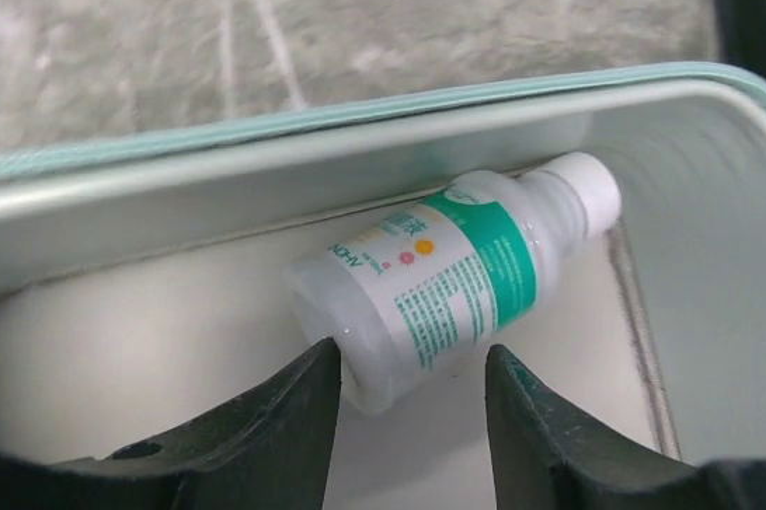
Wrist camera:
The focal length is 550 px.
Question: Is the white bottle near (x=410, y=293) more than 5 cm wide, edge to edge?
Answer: No

